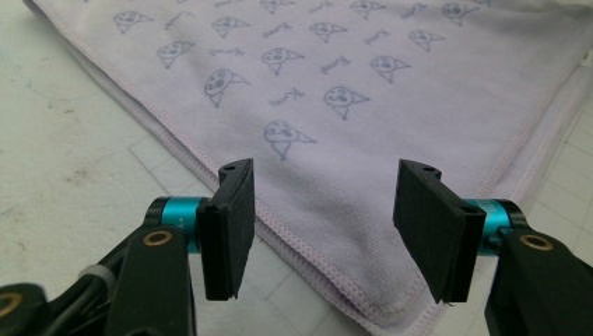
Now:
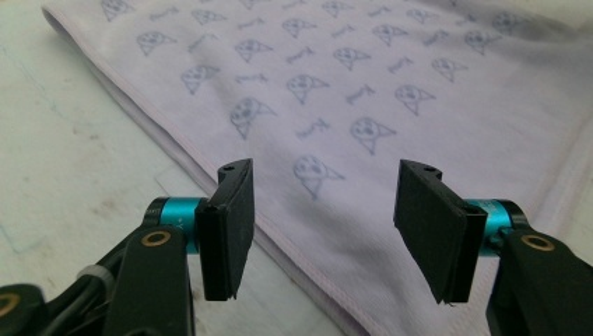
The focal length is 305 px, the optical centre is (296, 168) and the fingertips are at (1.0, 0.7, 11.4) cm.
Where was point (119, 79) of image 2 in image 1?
[94, 55]
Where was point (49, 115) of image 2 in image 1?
[24, 92]
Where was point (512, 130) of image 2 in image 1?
[487, 95]
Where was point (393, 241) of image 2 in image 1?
[360, 196]
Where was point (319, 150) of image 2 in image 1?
[291, 116]
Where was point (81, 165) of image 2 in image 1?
[56, 138]
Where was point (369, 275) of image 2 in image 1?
[336, 229]
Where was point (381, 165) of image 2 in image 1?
[353, 130]
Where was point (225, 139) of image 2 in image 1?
[199, 108]
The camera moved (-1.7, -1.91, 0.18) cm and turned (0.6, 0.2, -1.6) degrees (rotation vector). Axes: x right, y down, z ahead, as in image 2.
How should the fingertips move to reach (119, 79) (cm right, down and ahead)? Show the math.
Same point in image 1: (94, 55)
Lens distortion: small
Corrected for the turn = (94, 55) rotated by (-0.6, -0.2, 1.6) degrees = (96, 53)
Parallax in y = 53 - 79 = -26 px
Pixels from centre = 53 - 168 = -115 px
Depth = (focal length × move down - pixels from centre × move ahead) / parallax = (305 × (-1.91) - (-115) × 0.18) / (-26) = (-582.55 - (-20.7)) / (-26) = -561.85 / (-26) = 21.6 cm
Right of the camera ≈ -12.7 cm
Down from the camera ≈ -6.3 cm
From the fingertips = (right, down, depth) - fingertips = (-12.7, -6.3, 21.6) - (1.0, 0.7, 11.4) = (-13.7, -7.0, 10.2) cm
Between the fingers? no
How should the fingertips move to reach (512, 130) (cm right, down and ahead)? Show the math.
Same point in image 1: (487, 95)
Lens distortion: small
Corrected for the turn = (487, 95) rotated by (-0.6, -0.2, 1.6) degrees = (487, 104)
Parallax in y = 104 - 130 = -26 px
Pixels from centre = 104 - 168 = -64 px
Depth = (focal length × move down - pixels from centre × move ahead) / parallax = (305 × (-1.91) - (-64) × 0.18) / (-26) = (-582.55 - (-11.52)) / (-26) = -571.03 / (-26) = 22.0 cm
Right of the camera ≈ 15.8 cm
Down from the camera ≈ -2.7 cm
From the fingertips = (right, down, depth) - fingertips = (15.8, -2.7, 22.0) - (1.0, 0.7, 11.4) = (14.8, -3.4, 10.6) cm
Between the fingers? no
